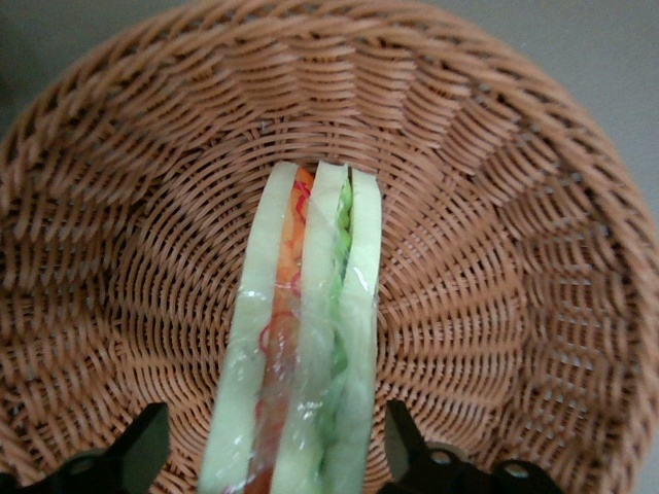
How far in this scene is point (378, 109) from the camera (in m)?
0.17

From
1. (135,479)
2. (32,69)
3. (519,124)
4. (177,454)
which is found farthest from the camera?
(177,454)

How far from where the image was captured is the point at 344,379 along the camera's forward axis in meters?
0.14

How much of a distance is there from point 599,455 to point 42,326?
9.93 inches

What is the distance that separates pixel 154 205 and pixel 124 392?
9.7 centimetres

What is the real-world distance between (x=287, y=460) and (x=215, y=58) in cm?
14.7

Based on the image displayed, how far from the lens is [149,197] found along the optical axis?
191mm

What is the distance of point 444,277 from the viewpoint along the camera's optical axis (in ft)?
0.63

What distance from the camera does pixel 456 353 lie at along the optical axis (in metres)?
0.20

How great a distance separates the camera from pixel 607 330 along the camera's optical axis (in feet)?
0.56

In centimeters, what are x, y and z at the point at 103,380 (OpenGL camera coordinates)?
(-11.4, -6.4, -19.7)

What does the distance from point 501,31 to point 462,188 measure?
6.9 centimetres

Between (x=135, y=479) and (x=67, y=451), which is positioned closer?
(x=135, y=479)

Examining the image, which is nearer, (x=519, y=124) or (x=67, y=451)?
(x=519, y=124)

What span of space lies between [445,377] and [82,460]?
155mm

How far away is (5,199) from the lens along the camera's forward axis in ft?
0.51

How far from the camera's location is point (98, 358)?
0.649 ft

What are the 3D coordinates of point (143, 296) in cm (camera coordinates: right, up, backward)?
(-9.5, -2.3, -20.1)

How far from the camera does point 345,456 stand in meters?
0.13

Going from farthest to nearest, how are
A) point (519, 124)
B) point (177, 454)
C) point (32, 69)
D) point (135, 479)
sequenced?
point (177, 454)
point (32, 69)
point (519, 124)
point (135, 479)

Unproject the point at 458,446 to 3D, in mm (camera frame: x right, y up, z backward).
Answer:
(64, -99, -202)

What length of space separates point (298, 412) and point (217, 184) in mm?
111

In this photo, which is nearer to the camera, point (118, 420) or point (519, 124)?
point (519, 124)
